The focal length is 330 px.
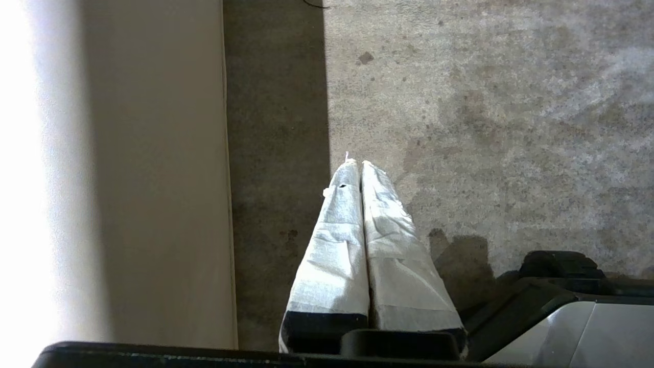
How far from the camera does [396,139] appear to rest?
570 mm

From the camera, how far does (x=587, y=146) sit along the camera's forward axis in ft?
1.819

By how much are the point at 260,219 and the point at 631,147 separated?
64.3cm

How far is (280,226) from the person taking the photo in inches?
22.99

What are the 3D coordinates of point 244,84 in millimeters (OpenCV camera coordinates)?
(-145, -185, 577)

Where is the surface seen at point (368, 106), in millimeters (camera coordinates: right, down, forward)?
(70, -144, 570)

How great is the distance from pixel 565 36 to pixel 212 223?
631 mm

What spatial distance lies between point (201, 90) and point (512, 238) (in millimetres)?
538

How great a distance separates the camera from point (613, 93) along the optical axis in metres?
0.549

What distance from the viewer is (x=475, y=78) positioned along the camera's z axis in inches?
22.00

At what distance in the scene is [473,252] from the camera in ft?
1.876

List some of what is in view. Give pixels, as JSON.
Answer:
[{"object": "sofa", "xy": [154, 179]}]

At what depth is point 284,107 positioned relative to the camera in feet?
1.890

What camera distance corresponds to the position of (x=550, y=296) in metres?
0.333

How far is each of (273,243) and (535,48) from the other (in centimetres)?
55.9
